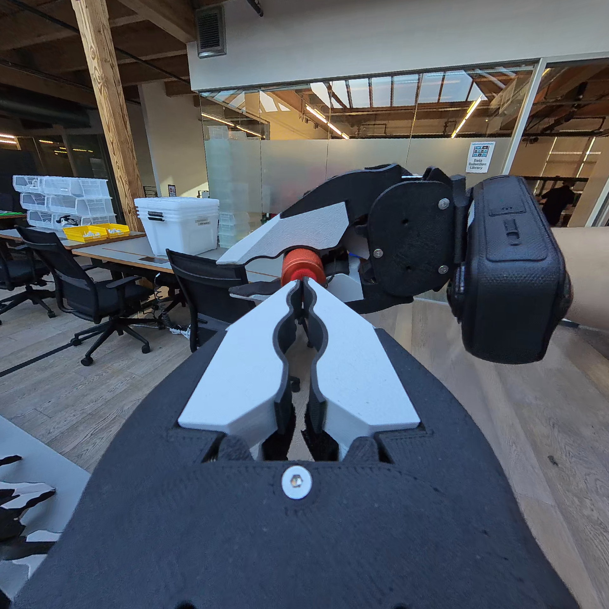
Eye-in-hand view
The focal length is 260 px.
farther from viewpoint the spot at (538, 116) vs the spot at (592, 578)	the spot at (538, 116)
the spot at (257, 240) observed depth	16.8 cm
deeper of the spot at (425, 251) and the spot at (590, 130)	the spot at (590, 130)
